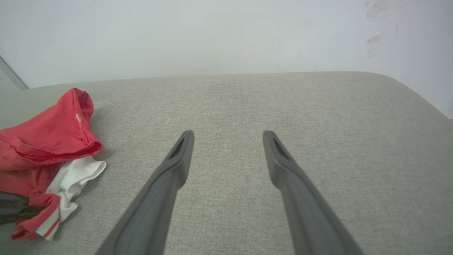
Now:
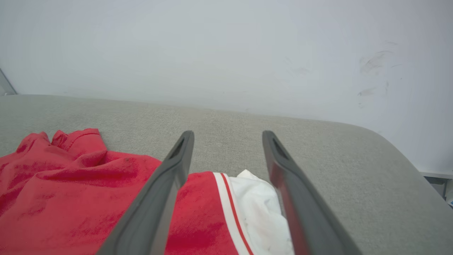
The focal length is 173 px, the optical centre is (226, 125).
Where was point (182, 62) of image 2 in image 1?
[183, 34]
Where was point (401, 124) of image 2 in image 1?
[413, 70]
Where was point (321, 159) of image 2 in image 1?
[332, 101]
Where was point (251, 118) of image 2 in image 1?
[259, 75]
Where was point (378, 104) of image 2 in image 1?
[388, 51]
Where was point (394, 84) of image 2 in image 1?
[404, 27]
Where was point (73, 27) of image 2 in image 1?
[72, 14]
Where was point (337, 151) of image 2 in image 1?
[348, 93]
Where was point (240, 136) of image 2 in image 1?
[250, 91]
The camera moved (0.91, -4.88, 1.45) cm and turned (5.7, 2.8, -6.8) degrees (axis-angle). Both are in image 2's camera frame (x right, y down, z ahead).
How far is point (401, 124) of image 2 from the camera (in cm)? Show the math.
In image 1: (413, 70)
Lens distortion: too large to triangulate
Depth ≈ 55.7 cm
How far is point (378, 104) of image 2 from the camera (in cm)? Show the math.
In image 1: (388, 51)
Lens distortion: too large to triangulate
Depth ≈ 53.1 cm
